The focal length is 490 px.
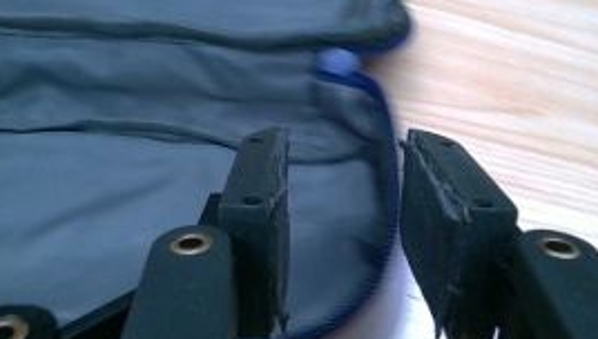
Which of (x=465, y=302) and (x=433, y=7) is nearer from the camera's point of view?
(x=465, y=302)

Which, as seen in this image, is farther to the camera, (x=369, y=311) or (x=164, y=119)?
(x=164, y=119)

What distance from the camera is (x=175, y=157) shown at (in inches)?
8.01

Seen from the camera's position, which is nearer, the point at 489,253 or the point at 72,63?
the point at 489,253

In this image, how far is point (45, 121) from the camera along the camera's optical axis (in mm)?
212

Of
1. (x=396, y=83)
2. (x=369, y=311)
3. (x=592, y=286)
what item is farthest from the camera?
(x=396, y=83)

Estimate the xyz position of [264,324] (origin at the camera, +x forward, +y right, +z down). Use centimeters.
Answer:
(8.1, -0.6, 2.6)

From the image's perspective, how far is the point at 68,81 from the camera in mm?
212

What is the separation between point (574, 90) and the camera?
228mm

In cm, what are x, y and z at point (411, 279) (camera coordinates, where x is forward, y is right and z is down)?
(17.5, 4.1, 4.0)

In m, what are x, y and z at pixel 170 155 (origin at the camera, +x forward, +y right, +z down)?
(0.204, -0.054, -0.006)

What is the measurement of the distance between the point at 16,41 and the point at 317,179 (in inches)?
5.74

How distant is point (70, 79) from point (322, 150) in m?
0.114

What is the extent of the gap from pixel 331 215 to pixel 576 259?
4.86 inches

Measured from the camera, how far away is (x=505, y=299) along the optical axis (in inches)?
2.95

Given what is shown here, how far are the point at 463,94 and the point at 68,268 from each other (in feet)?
0.598

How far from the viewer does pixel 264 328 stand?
8.1 centimetres

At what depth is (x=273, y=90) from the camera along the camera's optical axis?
0.209 metres

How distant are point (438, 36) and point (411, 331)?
0.504ft

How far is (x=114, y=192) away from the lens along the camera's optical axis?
194 mm

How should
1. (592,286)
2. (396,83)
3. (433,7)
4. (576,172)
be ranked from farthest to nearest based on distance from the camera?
(433,7) > (396,83) > (576,172) > (592,286)

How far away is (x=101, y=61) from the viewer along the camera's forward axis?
0.209 meters
